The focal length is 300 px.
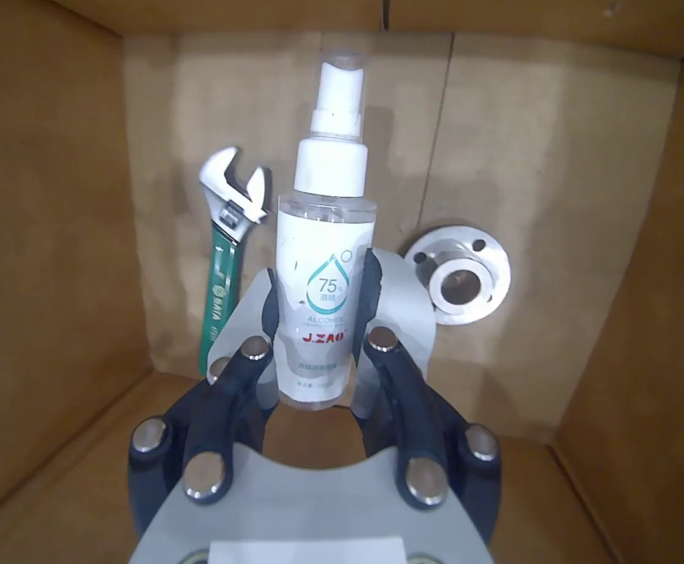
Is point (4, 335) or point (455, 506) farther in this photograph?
point (4, 335)

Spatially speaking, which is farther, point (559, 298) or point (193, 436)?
point (559, 298)

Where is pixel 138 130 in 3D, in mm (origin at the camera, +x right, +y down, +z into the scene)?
(-119, -89, 158)

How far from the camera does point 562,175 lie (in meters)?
0.141

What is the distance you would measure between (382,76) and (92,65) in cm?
14.6

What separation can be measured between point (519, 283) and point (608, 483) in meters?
0.112

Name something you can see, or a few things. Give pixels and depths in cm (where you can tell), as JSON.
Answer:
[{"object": "wrench", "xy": [224, 251], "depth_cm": 17.8}, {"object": "metal flange", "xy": [459, 276], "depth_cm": 15.6}, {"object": "spray bottle", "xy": [330, 165]}, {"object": "box", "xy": [34, 208], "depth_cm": 11.6}]

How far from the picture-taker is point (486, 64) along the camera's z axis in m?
0.130

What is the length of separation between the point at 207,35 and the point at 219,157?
2.35 inches

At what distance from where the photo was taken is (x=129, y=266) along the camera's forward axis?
18.4 cm

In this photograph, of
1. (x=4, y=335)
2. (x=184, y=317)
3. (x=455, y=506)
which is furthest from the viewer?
(x=184, y=317)

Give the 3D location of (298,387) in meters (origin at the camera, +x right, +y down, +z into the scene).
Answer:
(-0.019, 0.044, 0.123)

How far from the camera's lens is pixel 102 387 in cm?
17.4

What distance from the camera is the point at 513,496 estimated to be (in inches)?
6.25

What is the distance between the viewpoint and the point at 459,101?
5.38 inches

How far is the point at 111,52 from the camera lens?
0.451ft

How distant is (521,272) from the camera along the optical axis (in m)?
0.159

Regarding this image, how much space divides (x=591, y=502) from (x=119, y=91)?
0.348 metres
